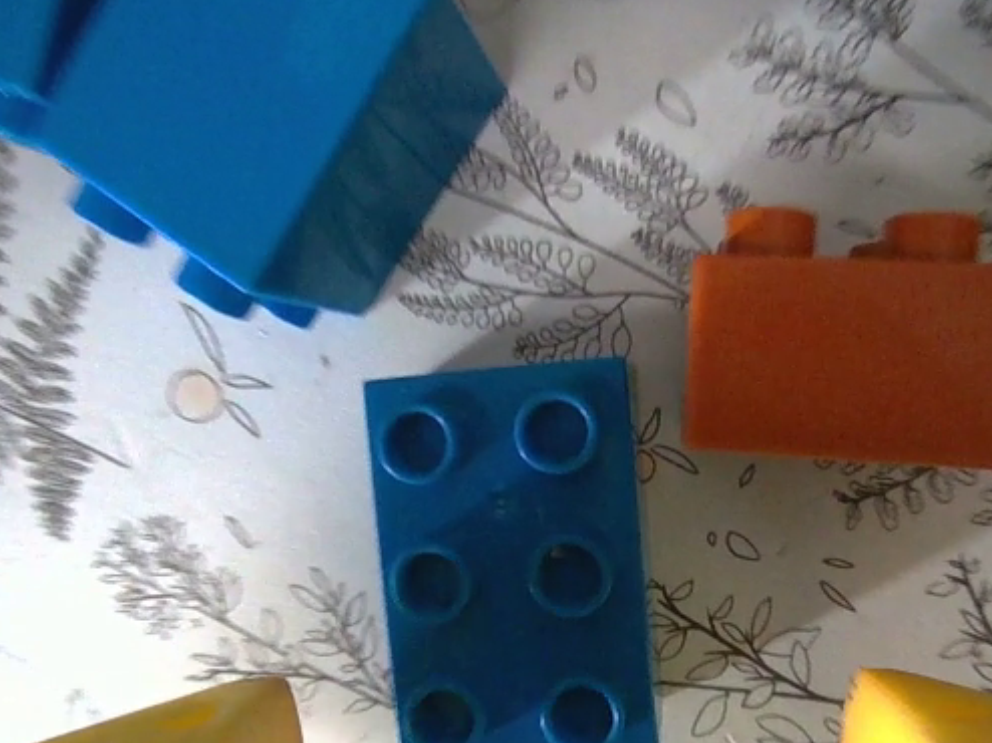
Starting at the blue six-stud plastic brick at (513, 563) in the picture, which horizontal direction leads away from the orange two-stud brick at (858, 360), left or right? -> left
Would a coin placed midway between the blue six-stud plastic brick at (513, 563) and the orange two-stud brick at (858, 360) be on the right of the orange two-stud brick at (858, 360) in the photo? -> no
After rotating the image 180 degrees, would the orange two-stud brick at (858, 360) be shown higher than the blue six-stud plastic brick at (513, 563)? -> no
